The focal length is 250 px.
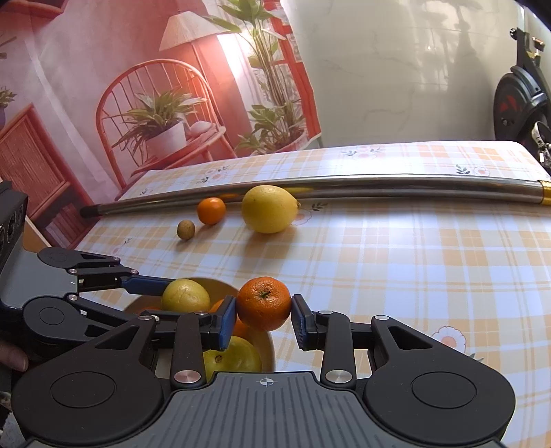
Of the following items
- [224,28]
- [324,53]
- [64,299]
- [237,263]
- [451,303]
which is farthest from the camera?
[324,53]

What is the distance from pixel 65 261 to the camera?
0.179 metres

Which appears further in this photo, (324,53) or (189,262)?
(324,53)

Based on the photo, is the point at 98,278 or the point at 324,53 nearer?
the point at 98,278

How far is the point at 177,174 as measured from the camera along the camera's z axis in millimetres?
553

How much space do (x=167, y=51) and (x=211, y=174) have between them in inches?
20.90

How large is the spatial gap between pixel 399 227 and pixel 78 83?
0.842 meters

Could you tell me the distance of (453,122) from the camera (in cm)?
95.0

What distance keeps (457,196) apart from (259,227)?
23.3 centimetres

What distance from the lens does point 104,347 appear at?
6.8cm

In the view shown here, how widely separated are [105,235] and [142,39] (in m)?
0.617

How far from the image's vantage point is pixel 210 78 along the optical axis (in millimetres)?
744

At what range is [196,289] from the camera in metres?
0.214

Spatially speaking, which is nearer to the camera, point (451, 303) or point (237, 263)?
point (451, 303)

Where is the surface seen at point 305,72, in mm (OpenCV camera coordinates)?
(195, -767, 975)

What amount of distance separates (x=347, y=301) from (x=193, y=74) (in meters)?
0.839

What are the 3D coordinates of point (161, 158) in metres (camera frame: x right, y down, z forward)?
(-0.329, -0.270, 0.764)

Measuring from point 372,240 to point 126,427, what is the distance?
0.814 ft

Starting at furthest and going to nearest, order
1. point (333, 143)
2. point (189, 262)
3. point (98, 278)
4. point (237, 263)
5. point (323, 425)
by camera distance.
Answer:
1. point (333, 143)
2. point (189, 262)
3. point (237, 263)
4. point (98, 278)
5. point (323, 425)

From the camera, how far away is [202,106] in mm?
776

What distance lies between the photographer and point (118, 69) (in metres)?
0.550

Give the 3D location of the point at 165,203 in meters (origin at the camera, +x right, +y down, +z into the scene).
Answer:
(-0.169, -0.066, 0.424)

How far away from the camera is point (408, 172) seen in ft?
0.978
